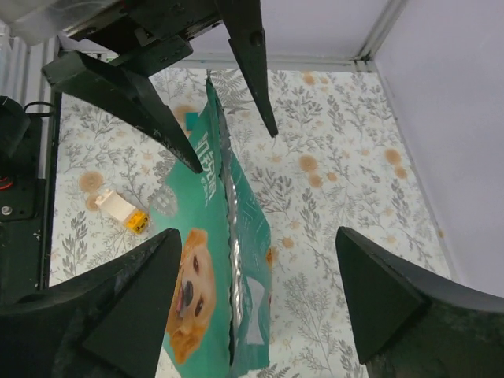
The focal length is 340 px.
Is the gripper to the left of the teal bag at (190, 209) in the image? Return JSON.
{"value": false}
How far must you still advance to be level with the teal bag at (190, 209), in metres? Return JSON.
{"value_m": 0.111}
